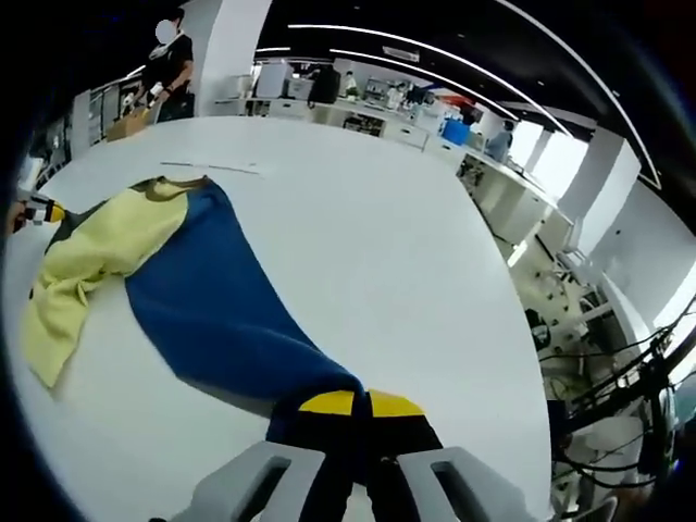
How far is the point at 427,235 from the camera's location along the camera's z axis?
319mm

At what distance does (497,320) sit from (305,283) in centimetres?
22.3

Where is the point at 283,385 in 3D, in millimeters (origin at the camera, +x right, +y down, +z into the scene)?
(-43, 61, 121)

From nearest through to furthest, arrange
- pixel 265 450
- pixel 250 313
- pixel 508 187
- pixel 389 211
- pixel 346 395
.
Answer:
pixel 265 450 → pixel 346 395 → pixel 250 313 → pixel 389 211 → pixel 508 187

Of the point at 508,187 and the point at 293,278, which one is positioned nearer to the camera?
the point at 293,278

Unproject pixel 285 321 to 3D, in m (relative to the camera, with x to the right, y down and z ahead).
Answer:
(-0.055, 0.030, 0.169)

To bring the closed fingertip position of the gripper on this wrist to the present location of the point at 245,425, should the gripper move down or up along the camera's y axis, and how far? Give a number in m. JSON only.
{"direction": "down", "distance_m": 0.034}

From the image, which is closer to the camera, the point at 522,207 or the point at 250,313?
the point at 250,313

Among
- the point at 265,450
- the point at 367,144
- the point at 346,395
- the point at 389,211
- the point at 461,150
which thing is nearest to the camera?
the point at 265,450

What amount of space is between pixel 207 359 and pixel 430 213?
377 mm

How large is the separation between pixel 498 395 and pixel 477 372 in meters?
0.03

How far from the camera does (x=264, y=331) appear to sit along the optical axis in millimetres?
144

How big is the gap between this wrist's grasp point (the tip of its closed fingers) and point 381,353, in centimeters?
4.8

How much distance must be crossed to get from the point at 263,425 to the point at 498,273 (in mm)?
353

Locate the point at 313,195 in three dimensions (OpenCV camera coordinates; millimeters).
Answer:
(-63, -127, 318)

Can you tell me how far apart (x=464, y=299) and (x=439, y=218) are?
0.598 ft

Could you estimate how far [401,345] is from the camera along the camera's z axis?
0.608 ft

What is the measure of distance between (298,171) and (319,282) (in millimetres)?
262

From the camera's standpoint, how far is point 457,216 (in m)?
0.40

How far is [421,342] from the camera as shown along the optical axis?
7.58 inches

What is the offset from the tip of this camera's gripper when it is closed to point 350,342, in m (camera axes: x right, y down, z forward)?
(-0.016, -0.008, 0.049)

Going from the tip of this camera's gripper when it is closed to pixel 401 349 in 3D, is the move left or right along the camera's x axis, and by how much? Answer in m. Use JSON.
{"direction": "right", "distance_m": 0.026}

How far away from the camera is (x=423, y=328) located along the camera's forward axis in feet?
0.67

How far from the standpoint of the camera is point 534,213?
6.508 feet

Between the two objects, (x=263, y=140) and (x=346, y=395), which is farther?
(x=263, y=140)

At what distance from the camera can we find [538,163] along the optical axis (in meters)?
3.06

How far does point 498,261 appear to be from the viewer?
334 mm
